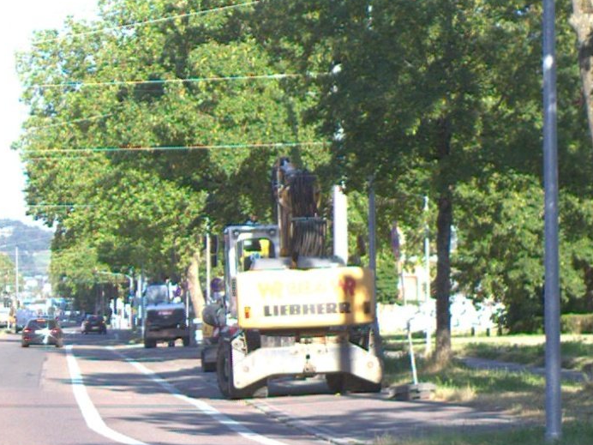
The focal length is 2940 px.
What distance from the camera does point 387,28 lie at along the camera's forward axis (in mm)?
61906

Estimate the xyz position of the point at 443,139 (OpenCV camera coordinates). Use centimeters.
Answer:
(293, -164, 5905)

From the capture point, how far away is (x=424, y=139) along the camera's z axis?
5876 cm

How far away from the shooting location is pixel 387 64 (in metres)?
59.3

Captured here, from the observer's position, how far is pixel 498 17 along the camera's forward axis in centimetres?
5684

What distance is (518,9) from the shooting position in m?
57.5

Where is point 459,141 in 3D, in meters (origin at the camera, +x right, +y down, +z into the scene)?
(3.24, -1.61, 58.86)

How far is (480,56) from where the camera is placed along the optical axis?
198 ft

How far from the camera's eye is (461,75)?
188ft

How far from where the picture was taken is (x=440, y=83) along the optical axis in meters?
57.2

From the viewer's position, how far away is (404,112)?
60.8 m
